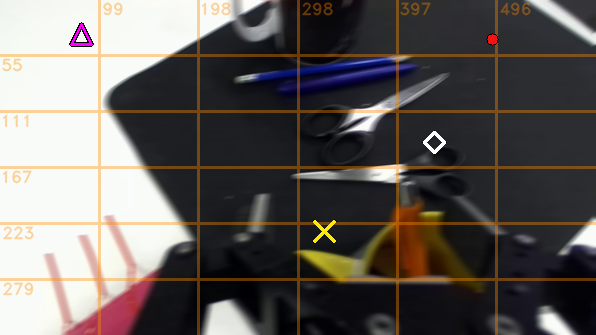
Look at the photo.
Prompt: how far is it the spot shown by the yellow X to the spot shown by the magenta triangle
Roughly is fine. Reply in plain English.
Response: Somewhere around 13 inches.

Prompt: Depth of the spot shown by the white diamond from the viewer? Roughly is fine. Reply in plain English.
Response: About 11 inches.

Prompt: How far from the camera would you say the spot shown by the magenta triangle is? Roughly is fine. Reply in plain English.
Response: Its depth is about 14 inches.

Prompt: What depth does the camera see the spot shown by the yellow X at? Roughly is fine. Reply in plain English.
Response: Its depth is about 10 inches.

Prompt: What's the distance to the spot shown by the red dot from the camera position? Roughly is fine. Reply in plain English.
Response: That's 13 inches.

